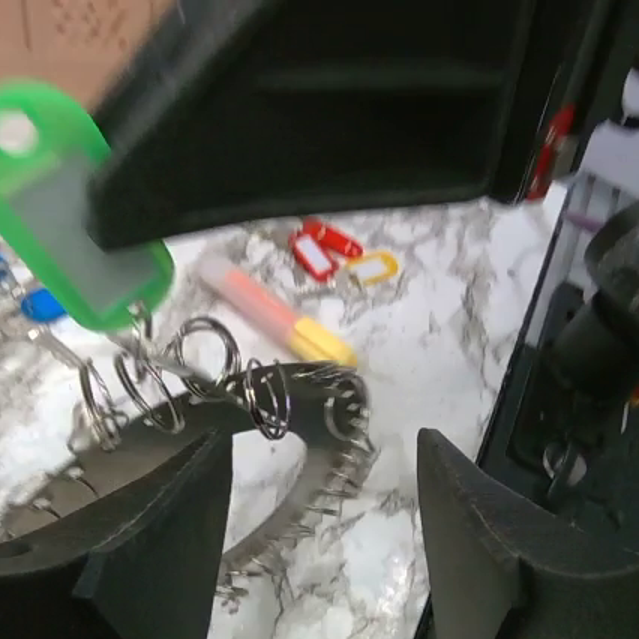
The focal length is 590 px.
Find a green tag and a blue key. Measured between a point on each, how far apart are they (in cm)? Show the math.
Green tag: at (26, 180), depth ~ 8.8 cm
Blue key: at (39, 306), depth ~ 32.5 cm
Gap in the image plane ~ 12.4 cm
Depth gap = 32.5 - 8.8 = 23.7 cm
Distance = sqrt(gap in the image plane**2 + depth gap**2) = sqrt(12.4**2 + 23.7**2) = 26.7 cm
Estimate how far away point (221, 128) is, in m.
0.098
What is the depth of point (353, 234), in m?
0.456
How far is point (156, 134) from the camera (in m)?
0.092
